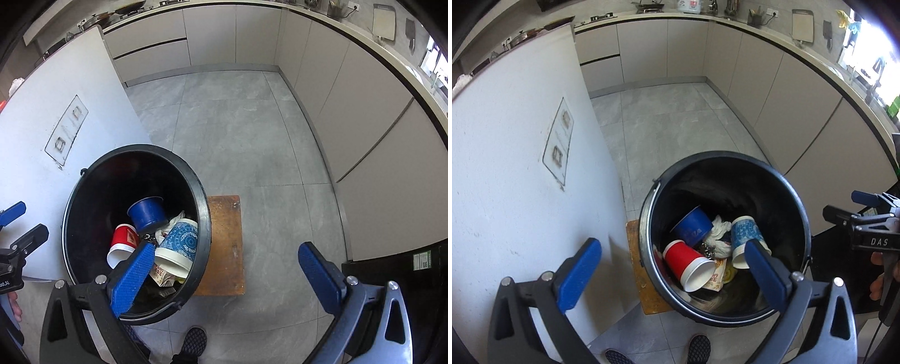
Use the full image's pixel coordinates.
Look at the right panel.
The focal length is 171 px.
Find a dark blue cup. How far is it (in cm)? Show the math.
Pixel: (691, 225)
Endpoints: (684, 217), (704, 238)
Apparent size = √((704 - 684)² + (238 - 217)²) = 29 px
True size ≈ 5.7 cm
Distance from the camera = focal length · true size / apparent size = 171 · 5.7 / 29 = 33.6 cm
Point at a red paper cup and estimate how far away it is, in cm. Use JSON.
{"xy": [689, 262], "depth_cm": 26.5}
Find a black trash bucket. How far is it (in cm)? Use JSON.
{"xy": [799, 204], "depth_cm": 22.0}
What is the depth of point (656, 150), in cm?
113.4
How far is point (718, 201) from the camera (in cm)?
34.9
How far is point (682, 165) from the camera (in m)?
0.25
